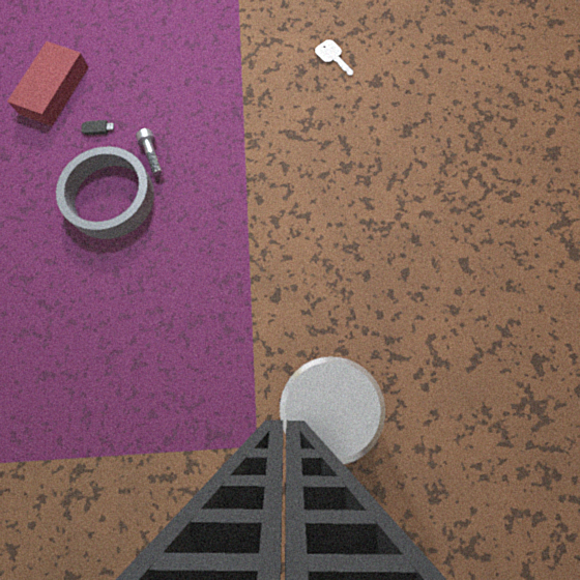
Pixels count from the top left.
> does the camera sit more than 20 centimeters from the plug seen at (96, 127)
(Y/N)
Y
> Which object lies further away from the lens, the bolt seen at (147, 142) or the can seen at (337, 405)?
That's the bolt.
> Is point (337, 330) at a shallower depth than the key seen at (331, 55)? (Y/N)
Y
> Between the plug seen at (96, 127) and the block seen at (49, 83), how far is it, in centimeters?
7.0 centimeters
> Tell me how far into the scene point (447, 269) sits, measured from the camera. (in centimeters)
Approximately 48.7 centimeters.
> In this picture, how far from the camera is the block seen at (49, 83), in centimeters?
54.1 centimeters or so.
